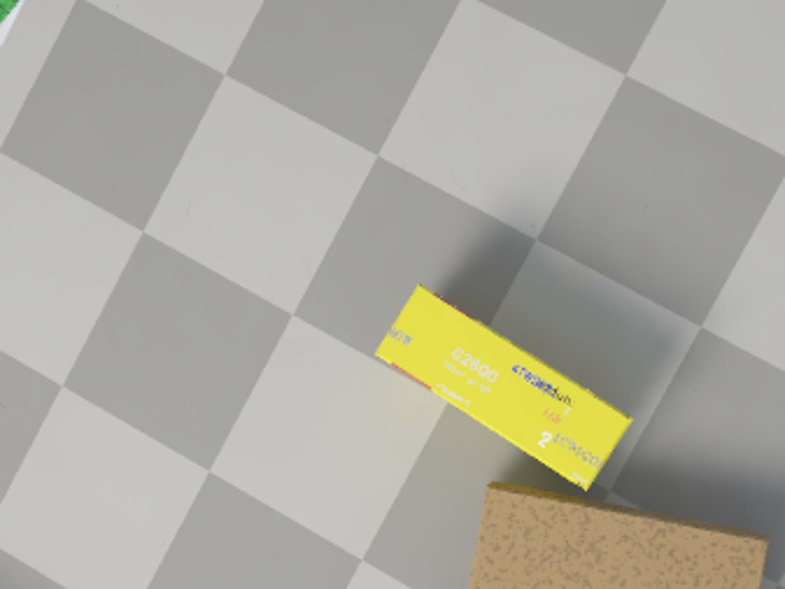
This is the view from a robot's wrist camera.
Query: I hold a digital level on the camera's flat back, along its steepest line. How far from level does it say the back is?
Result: approximately 13 deg
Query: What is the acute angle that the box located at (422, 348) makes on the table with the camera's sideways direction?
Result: approximately 33 deg
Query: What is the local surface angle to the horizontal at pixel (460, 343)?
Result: approximately 0 deg
